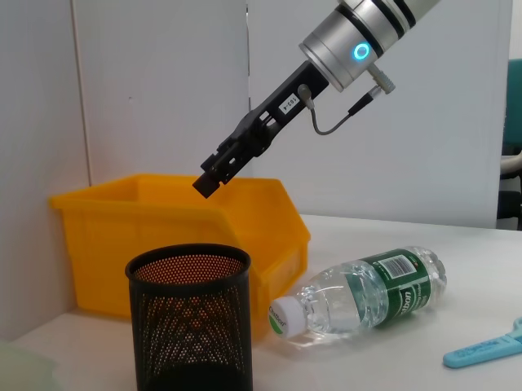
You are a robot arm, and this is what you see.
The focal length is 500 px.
If this photo were flipped left to right, which half would the scissors appear in, left or right?
(1) left
(2) right
1
A lid slides in horizontally and hides the bottle at column 357, row 295 only after hiding the scissors. From which side of the image does it enter: right or left?
(1) left
(2) right
2
